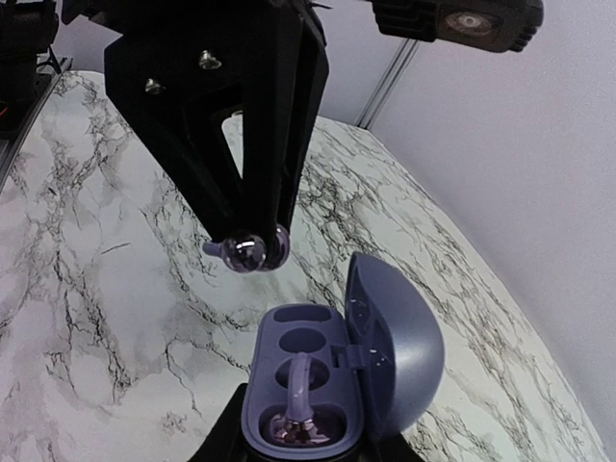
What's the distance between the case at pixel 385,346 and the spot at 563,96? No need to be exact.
66cm
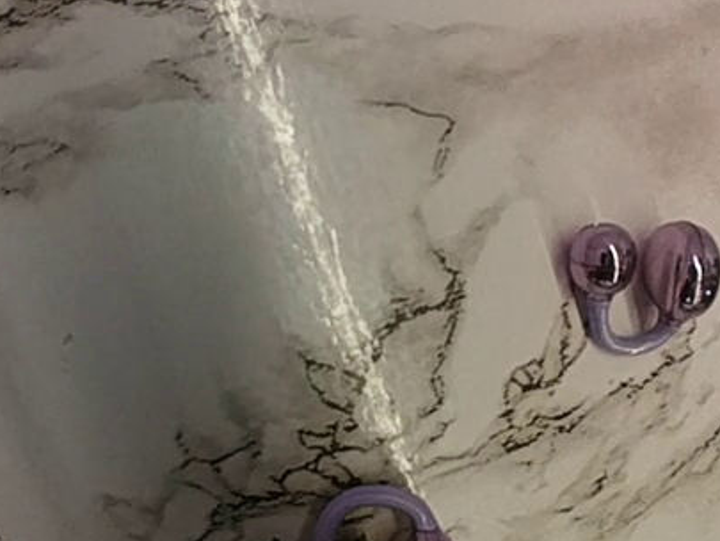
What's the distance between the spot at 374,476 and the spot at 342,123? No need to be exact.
6cm
